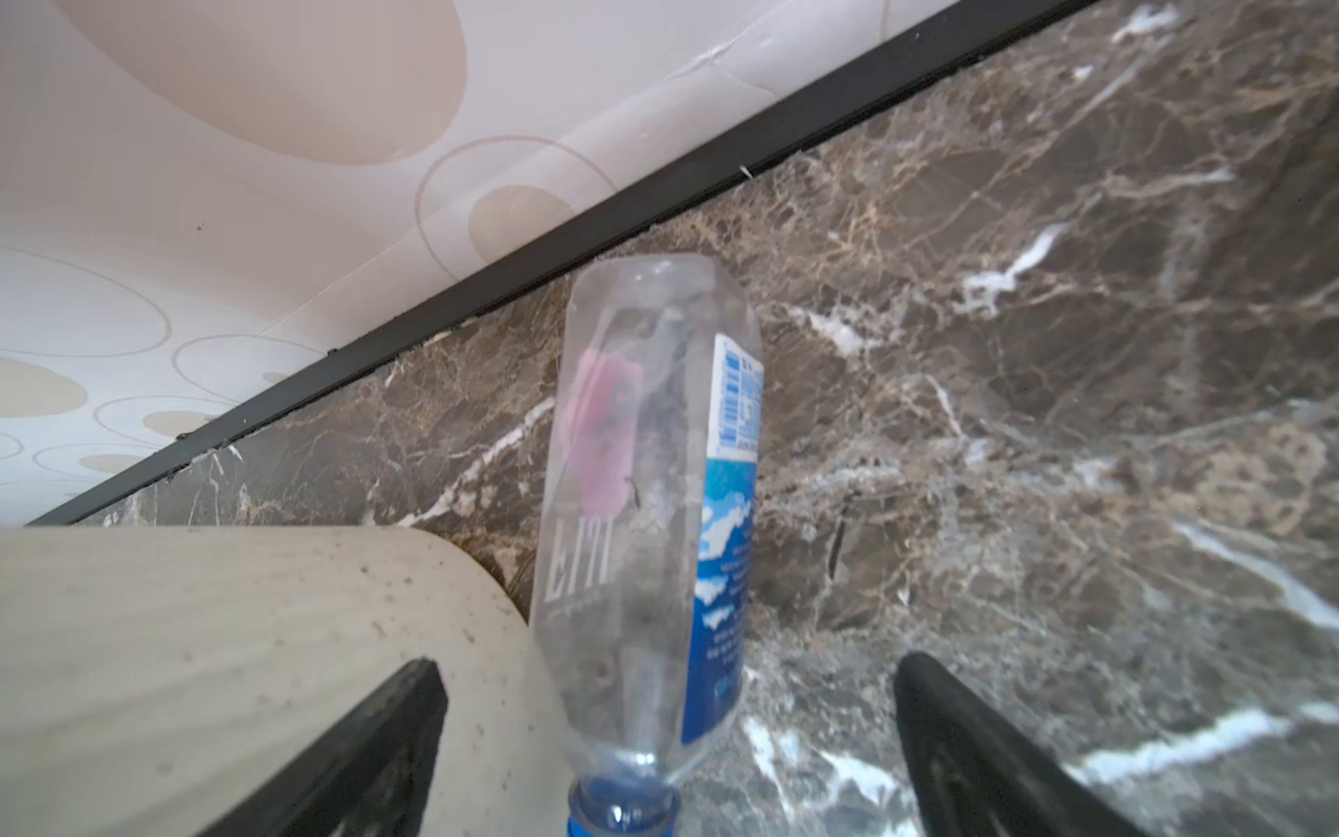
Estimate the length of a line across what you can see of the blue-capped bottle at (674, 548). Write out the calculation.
Real size ≈ 5.7 cm
Opposite edges: (539, 539), (749, 553)
Size in pixels = √((749 − 539)² + (553 − 539)²) = 210 px
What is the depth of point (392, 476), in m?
0.236
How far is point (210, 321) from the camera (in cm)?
26.2
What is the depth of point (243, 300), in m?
0.251
